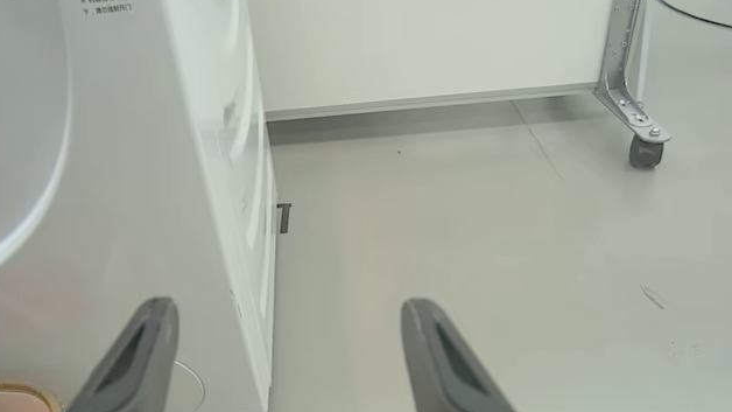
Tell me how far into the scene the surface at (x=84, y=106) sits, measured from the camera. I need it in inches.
I'd say 14.0 in.
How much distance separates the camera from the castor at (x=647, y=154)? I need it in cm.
About 97.2 cm.
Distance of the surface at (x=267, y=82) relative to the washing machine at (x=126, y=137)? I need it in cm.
65.6 cm or so.
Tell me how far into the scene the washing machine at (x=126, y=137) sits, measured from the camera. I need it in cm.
37.0 cm.
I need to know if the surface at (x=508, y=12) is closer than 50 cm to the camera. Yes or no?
No.
